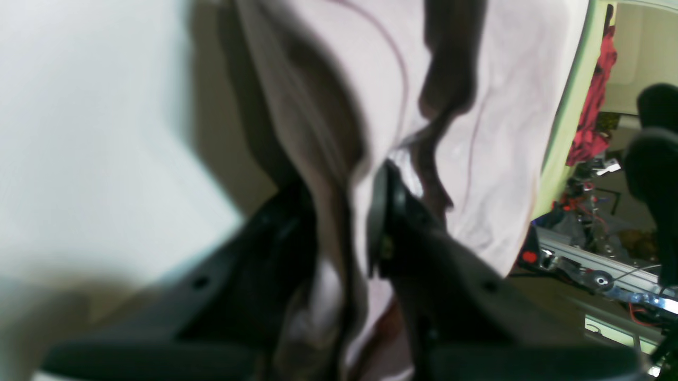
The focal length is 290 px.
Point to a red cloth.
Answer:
[588,116]

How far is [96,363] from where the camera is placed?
4.0cm

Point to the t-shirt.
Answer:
(492, 105)
